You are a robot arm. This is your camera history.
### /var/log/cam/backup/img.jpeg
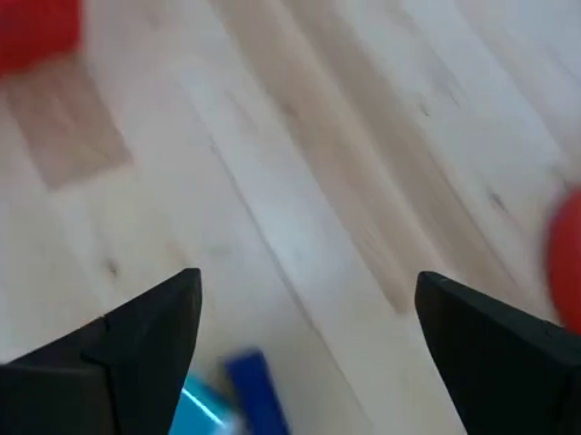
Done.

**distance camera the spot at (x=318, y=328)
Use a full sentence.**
Looking through the camera, the spot at (x=318, y=328) is about 207mm away.

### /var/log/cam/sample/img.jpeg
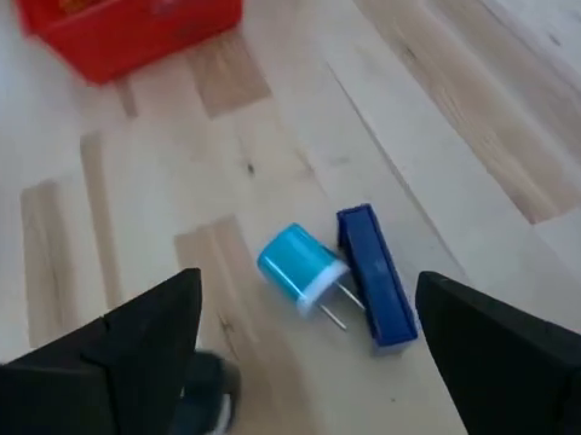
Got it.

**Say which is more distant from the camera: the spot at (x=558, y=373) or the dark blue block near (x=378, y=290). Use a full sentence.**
When the spot at (x=558, y=373) and the dark blue block near (x=378, y=290) are compared by camera distance, the farther is the dark blue block near (x=378, y=290).

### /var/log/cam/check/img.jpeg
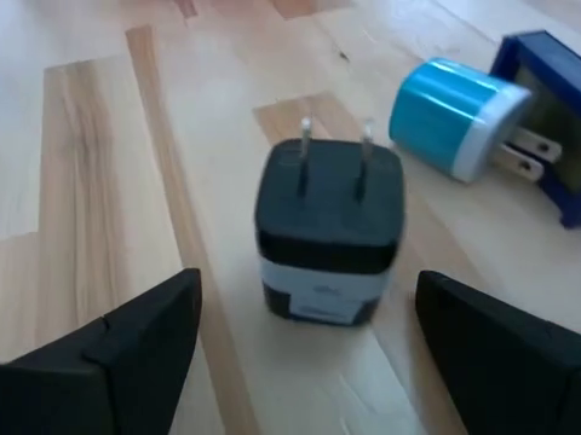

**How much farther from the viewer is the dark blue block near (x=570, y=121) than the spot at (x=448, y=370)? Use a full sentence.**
The additional distance from the camera to the dark blue block near (x=570, y=121), beyond the spot at (x=448, y=370), is 25mm.

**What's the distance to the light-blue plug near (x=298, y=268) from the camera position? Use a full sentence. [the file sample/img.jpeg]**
In camera coordinates, the light-blue plug near (x=298, y=268) has a depth of 174mm.

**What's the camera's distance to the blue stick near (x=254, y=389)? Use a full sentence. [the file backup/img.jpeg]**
The blue stick near (x=254, y=389) sits 162mm from the camera.

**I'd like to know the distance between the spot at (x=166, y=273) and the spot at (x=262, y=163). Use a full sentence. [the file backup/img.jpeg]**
The direct distance between the spot at (x=166, y=273) and the spot at (x=262, y=163) works out to 82mm.

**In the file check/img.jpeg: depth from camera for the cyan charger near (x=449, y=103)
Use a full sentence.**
Along the camera's viewing axis, the cyan charger near (x=449, y=103) is 121mm out.

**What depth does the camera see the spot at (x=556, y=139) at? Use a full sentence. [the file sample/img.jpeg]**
The depth at the spot at (x=556, y=139) is 228mm.

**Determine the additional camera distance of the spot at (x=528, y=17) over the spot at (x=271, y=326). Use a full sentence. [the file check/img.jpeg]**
Depth-wise, the spot at (x=528, y=17) exceeds the spot at (x=271, y=326) by 105mm.

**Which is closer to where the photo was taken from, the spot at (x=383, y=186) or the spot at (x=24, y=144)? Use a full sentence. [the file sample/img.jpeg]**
Of the spot at (x=383, y=186) and the spot at (x=24, y=144), the shallower in depth is the spot at (x=383, y=186).

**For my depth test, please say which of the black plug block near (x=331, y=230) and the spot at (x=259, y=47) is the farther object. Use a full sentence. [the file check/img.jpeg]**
Out of the black plug block near (x=331, y=230) and the spot at (x=259, y=47), the one further from the camera is the spot at (x=259, y=47).

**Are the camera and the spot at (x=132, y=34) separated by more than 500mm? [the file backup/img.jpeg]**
No.

